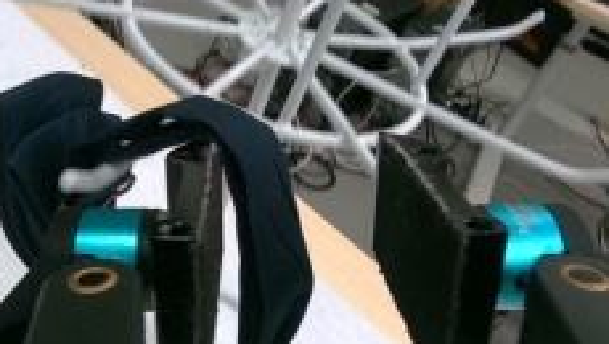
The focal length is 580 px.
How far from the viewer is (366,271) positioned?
1.419 ft

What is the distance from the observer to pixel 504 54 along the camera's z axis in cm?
270.5

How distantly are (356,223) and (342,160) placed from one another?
24.2 centimetres

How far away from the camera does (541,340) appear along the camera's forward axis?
0.230ft

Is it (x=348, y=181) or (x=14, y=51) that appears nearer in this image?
(x=14, y=51)

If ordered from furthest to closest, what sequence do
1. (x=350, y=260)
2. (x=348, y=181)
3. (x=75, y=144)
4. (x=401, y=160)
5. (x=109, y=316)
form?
(x=348, y=181) > (x=350, y=260) > (x=75, y=144) > (x=401, y=160) > (x=109, y=316)

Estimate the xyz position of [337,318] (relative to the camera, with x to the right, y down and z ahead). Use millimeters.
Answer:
(20, 94, 374)

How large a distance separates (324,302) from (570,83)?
158.1cm

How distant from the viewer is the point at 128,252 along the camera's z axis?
0.073m

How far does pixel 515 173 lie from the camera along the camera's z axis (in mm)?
1932

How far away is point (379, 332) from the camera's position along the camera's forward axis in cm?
37.8

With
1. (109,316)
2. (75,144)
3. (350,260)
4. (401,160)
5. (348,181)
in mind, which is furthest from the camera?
(348,181)

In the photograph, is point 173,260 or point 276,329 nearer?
point 173,260

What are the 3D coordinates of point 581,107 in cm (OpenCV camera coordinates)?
(79.0, -18.8, 175.0)

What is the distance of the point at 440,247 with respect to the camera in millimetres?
85

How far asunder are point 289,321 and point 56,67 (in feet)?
1.386

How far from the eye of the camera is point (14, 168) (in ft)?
0.399

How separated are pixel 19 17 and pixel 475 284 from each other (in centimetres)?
53.0

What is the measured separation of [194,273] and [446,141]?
1.913 m

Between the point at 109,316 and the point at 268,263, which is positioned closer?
the point at 109,316

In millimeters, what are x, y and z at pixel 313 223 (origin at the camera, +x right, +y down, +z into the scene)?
(6, 40, 455)

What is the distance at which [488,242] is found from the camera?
78 mm

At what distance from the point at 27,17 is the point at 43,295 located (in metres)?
0.523
